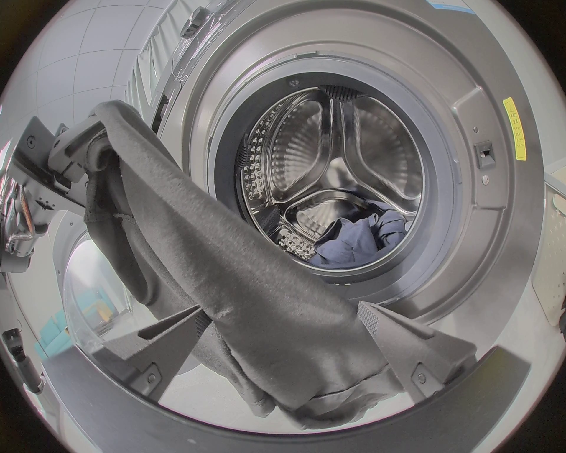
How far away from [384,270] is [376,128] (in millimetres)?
342

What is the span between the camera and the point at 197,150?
21.6cm

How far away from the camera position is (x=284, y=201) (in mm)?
522

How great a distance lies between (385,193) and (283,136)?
0.332 meters

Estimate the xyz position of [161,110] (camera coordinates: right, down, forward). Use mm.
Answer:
(-235, -223, 200)

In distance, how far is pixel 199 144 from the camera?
20.9cm

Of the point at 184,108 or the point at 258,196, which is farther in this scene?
the point at 258,196

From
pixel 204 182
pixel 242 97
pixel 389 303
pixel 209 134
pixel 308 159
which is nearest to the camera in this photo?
pixel 242 97

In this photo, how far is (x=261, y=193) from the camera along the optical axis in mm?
515

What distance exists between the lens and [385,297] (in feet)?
0.524

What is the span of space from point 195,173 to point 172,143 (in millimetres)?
83

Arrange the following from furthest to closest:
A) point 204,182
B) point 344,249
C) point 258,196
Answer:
point 258,196
point 344,249
point 204,182

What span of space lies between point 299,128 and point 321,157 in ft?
0.372

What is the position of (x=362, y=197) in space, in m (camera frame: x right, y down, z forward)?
(0.215, -0.077, 0.385)

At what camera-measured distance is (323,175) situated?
40.3 cm

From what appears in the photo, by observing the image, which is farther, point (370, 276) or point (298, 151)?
point (298, 151)

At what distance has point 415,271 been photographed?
129 mm

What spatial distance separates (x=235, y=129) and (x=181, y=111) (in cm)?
11.4

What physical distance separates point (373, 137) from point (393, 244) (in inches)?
11.02

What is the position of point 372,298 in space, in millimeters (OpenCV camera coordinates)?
(119, 97, 176)

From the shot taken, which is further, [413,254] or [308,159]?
[308,159]

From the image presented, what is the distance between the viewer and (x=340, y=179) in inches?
15.17

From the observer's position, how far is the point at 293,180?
0.472 m
